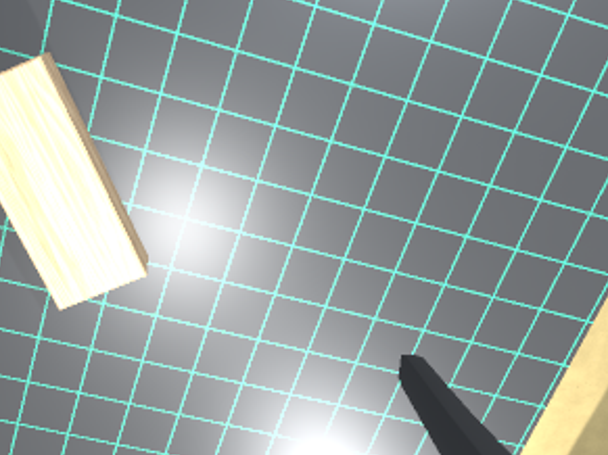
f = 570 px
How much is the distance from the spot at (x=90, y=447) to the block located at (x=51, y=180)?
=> Just about 22.8 centimeters.
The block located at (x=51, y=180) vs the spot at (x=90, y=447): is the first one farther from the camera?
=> No
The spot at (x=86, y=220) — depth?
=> That's 32.7 centimeters.
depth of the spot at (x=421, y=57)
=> Approximately 37.5 centimeters.
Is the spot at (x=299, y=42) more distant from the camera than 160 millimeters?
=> Yes
